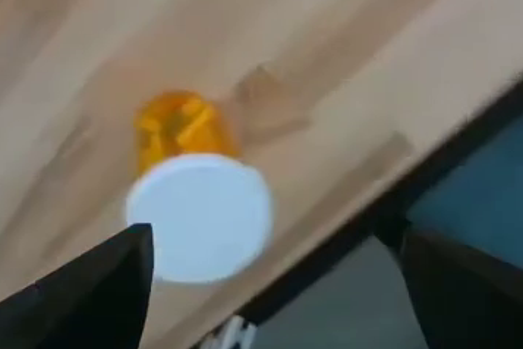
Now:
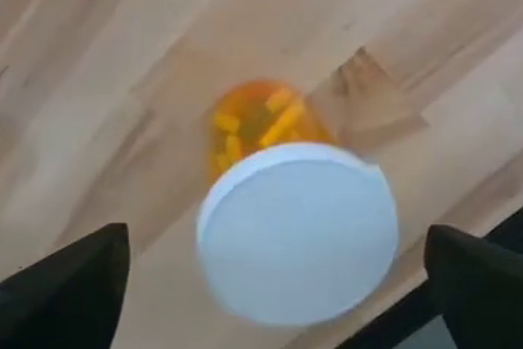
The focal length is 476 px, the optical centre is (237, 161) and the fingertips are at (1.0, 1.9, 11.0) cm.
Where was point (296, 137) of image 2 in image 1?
[204, 139]
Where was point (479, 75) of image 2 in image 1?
[351, 85]
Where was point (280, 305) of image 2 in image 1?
[189, 269]
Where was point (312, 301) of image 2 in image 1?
[212, 265]
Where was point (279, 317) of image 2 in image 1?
[185, 277]
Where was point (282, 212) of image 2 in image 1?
[186, 203]
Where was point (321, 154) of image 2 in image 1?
[214, 162]
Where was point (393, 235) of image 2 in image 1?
[264, 218]
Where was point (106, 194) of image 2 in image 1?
[50, 184]
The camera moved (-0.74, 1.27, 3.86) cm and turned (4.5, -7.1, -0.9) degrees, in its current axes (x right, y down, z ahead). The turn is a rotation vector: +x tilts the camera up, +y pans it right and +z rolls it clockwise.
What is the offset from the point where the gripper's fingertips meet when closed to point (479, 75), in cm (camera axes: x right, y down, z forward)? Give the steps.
Match in image 1: (351, 85)
Lens distortion: small
With the camera's turn undone = (351, 85) rotated by (-4.5, 7.1, 0.9) degrees = (415, 123)
Disparity in x = 415 - 479 = -64 px
Pixels from centre = 415 - 237 = 178 px
Depth = (focal length * move right - pixels from centre * move ahead) / disparity = (476 * (-0.74) - 178 * 3.86) / (-64) = (-352.24 - 687.08) / (-64) = -1039.32 / (-64) = 16.2 cm
Right of the camera = (x - centre x) * depth / focal length = (479 - 237) * 16.2 / 476 = 8.2 cm
Down from the camera = (y - centre y) * depth / focal length = (75 - 161) * 16.2 / 476 = -2.9 cm
From the fingertips = (right, down, depth) - fingertips = (8.2, -2.9, 16.2) - (1.0, 1.9, 11.0) = (7.2, -4.8, 5.2) cm
Would closing now pinch that exact spot? no
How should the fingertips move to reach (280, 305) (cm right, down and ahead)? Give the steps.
Match in image 1: (189, 269)
Lens distortion: small
With the camera's turn undone = (189, 269) rotated by (-4.5, 7.1, 0.9) degrees = (246, 308)
Disparity in x = 246 - 280 = -34 px
Pixels from centre = 246 - 237 = 9 px
Depth = (focal length * move right - pixels from centre * move ahead) / disparity = (476 * (-0.74) - 9 * 3.86) / (-34) = (-352.24 - 34.74) / (-34) = -386.98 / (-34) = 11.4 cm
Right of the camera = (x - centre x) * depth / focal length = (280 - 237) * 11.4 / 476 = 1.0 cm
Down from the camera = (y - centre y) * depth / focal length = (305 - 161) * 11.4 / 476 = 3.4 cm
From the fingertips = (right, down, depth) - fingertips = (1.0, 3.4, 11.4) - (1.0, 1.9, 11.0) = (0.0, 1.5, 0.4) cm
Would closing now pinch that exact spot? maybe
